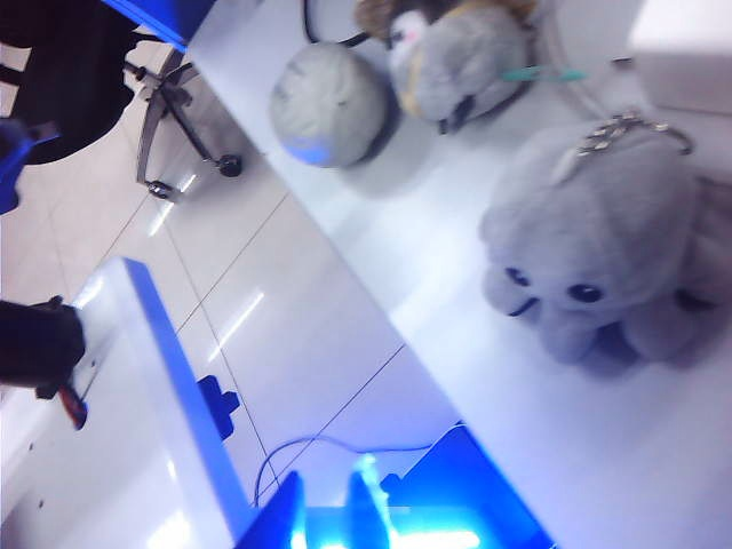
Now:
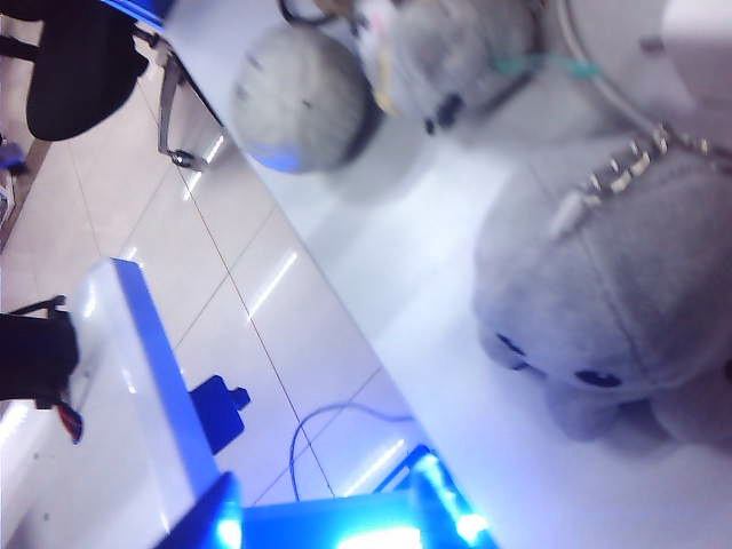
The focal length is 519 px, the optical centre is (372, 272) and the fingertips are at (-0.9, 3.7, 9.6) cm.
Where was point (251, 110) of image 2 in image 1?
[291, 108]
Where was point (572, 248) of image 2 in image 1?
[569, 189]
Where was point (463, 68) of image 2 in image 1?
[479, 73]
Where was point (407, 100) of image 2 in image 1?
[430, 100]
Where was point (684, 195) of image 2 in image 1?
[646, 153]
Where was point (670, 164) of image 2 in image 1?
[636, 134]
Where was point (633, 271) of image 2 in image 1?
[612, 203]
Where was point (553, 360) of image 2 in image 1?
[551, 279]
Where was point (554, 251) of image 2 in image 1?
[555, 192]
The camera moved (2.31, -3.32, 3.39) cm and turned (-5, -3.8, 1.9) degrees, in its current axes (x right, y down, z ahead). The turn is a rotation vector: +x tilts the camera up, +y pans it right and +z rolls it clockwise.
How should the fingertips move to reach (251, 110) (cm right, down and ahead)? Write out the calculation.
In image 1: (291, 108)
Lens distortion: small
Without the rotation = (291, 108) rotated by (5, 3.8, -1.9) degrees = (318, 61)
Shift in x = 318 - 251 = 67 px
Pixels from centre = 318 - 372 = -54 px
Depth = (focal length * move right - pixels from centre * move ahead) / shift = (519 * 2.31 - (-54) * 3.39) / 67 = (1198.89 - (-183.06)) / 67 = 1381.95 / 67 = 20.6 cm
Right of the camera = (x - centre x) * depth / focal length = (251 - 372) * 20.6 / 519 = -4.8 cm
Down from the camera = (y - centre y) * depth / focal length = (110 - 272) * 20.6 / 519 = -6.4 cm
From the fingertips = (right, down, depth) - fingertips = (-4.8, -6.4, 20.6) - (-0.9, 3.7, 9.6) = (-3.9, -10.1, 11.0) cm
Would closing now pinch that exact spot? no
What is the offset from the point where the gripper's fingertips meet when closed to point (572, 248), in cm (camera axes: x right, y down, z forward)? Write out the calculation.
In image 1: (569, 189)
Lens distortion: small
Without the rotation = (569, 189) rotated by (5, 3.8, -1.9) degrees = (610, 131)
Shift in y = 131 - 248 = -117 px
Pixels from centre = 131 - 272 = -141 px
Depth = (focal length * move down - pixels from centre * move ahead) / shift = (519 * (-3.32) - (-141) * 3.39) / (-117) = (-1723.08 - (-477.99)) / (-117) = -1245.09 / (-117) = 10.6 cm
Right of the camera = (x - centre x) * depth / focal length = (572 - 372) * 10.6 / 519 = 4.1 cm
Down from the camera = (y - centre y) * depth / focal length = (248 - 272) * 10.6 / 519 = -0.5 cm
From the fingertips = (right, down, depth) - fingertips = (4.1, -0.5, 10.6) - (-0.9, 3.7, 9.6) = (5.0, -4.2, 1.0) cm
Would closing now pinch that exact spot? no
